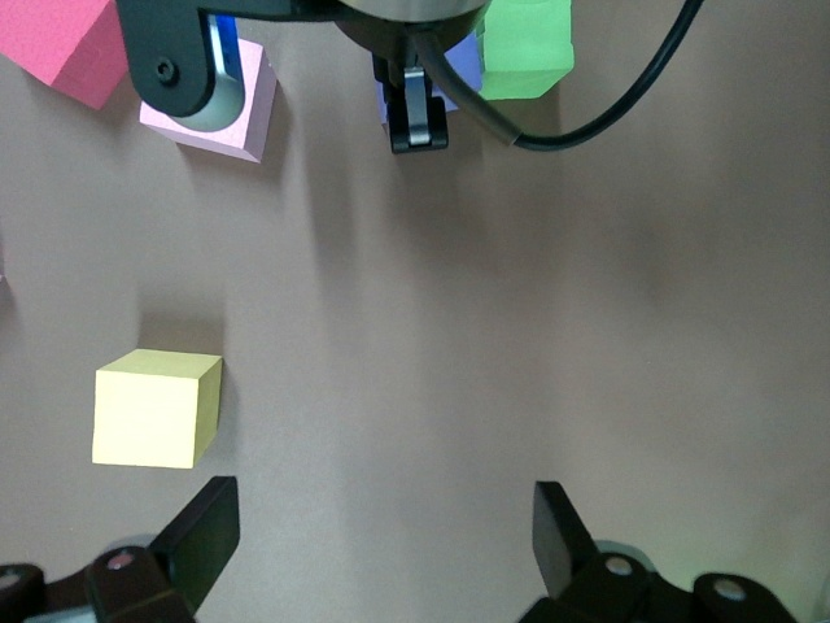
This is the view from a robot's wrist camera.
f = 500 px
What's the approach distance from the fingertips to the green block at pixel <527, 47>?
About 169 mm.
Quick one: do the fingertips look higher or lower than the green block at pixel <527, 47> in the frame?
In the frame, the fingertips appear lower than the green block at pixel <527, 47>.
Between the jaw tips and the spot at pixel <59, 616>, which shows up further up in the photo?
In the photo, the jaw tips appear further up.
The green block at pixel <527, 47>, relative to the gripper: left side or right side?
Right, no doubt.
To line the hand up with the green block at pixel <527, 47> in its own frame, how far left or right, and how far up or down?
The gripper should go 78 mm to the right and 218 mm up.
